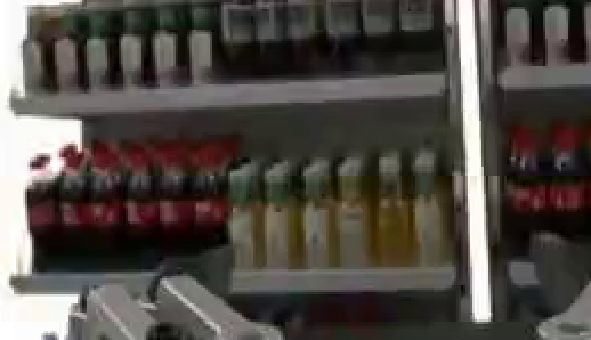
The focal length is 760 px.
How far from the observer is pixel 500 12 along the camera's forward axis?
138.4 cm

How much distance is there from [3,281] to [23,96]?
0.94 meters

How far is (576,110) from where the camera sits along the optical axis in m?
1.59

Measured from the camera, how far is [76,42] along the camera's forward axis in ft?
5.19

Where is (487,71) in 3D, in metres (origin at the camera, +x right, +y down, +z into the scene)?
(0.327, -0.167, 1.256)

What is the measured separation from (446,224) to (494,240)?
0.451 feet

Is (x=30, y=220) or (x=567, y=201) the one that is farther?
(x=30, y=220)

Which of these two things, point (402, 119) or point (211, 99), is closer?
point (211, 99)

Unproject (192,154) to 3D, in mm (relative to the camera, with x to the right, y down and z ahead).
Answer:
(-209, -36, 1602)

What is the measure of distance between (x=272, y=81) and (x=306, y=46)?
0.312 ft

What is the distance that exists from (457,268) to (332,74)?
17.63 inches

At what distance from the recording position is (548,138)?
1418 mm

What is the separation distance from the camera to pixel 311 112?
177.0 centimetres

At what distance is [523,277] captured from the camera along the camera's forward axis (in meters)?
1.33

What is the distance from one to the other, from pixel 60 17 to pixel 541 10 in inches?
38.44

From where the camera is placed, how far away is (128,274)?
152.6 centimetres

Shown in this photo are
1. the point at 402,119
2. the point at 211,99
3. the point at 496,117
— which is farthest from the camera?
the point at 402,119

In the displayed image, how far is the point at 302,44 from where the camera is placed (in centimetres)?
147.9

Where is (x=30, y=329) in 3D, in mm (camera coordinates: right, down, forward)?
(-771, 462, 2353)

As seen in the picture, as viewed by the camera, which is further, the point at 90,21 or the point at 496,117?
the point at 90,21

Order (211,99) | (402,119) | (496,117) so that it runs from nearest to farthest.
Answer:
1. (496,117)
2. (211,99)
3. (402,119)

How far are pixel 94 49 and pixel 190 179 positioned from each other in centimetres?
33.4

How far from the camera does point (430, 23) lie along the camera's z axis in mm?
1424
